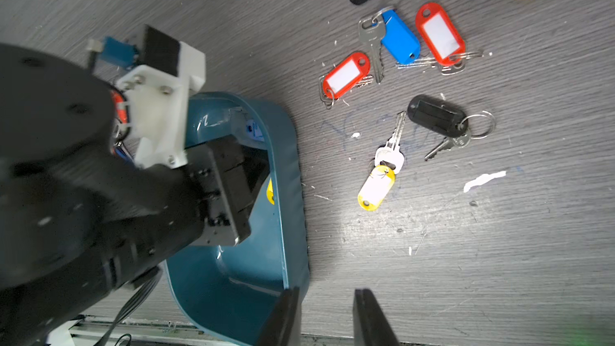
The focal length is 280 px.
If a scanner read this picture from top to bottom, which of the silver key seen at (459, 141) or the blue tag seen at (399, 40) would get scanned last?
the silver key

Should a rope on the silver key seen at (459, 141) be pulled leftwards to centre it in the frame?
yes

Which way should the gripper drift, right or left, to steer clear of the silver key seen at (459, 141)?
left

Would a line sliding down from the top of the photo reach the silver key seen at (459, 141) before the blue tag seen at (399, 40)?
no

